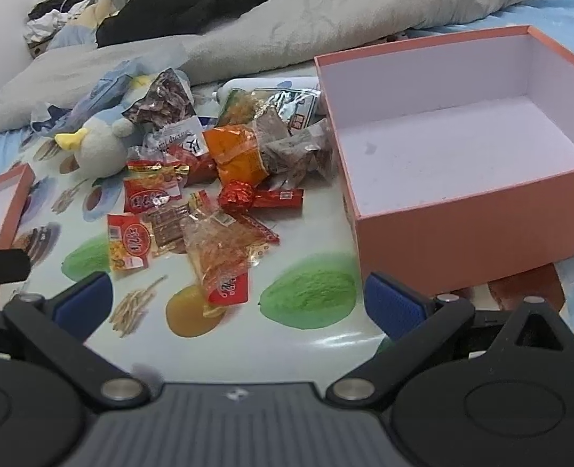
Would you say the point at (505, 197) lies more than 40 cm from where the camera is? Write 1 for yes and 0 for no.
0

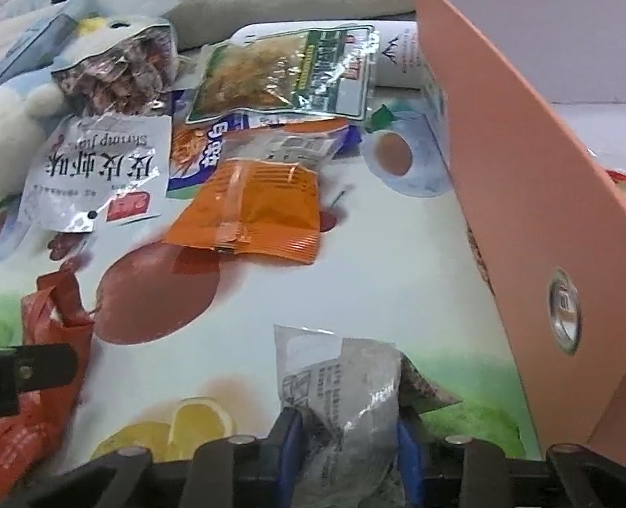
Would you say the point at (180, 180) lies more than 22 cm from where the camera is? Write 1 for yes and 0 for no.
1

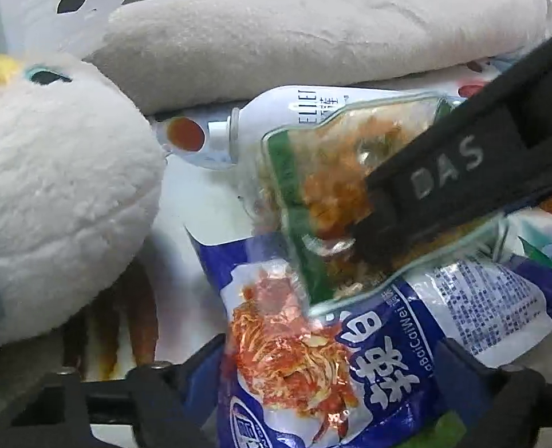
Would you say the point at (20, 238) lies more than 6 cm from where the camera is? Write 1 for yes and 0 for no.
1

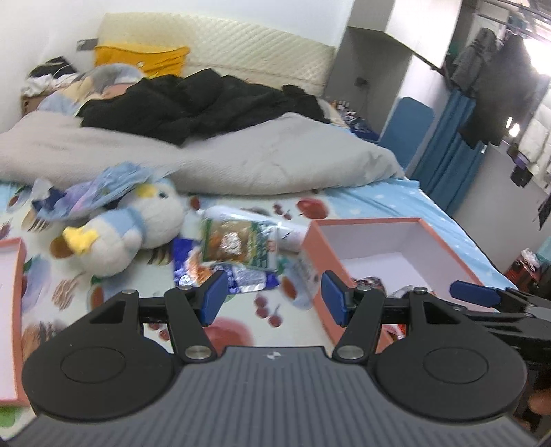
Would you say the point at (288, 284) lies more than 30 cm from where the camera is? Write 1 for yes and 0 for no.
1

